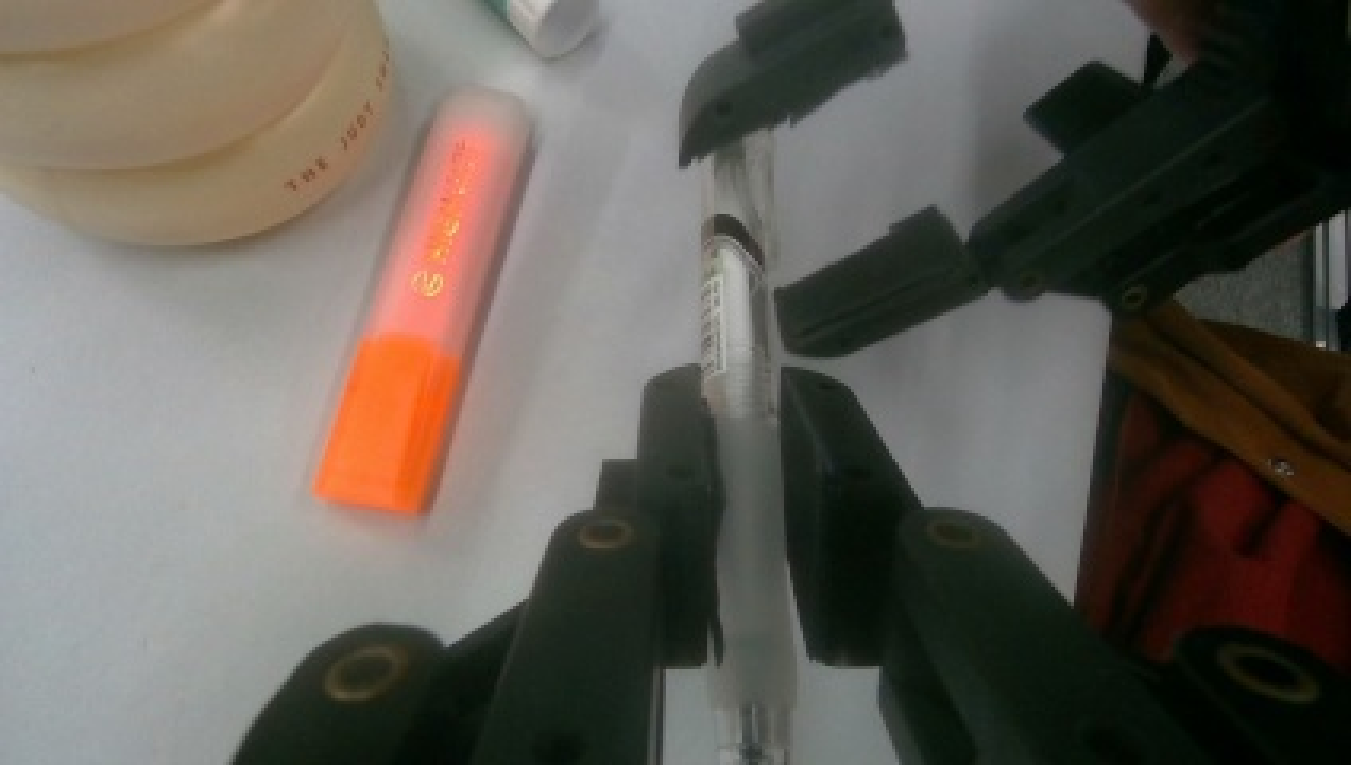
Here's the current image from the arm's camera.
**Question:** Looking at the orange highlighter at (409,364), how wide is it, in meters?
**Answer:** around 0.025 meters

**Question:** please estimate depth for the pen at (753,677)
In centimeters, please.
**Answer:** around 8.4 centimeters

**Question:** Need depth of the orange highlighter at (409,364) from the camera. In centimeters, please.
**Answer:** around 16.6 centimeters

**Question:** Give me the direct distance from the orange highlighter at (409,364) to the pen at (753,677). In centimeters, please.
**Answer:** around 11.7 centimeters

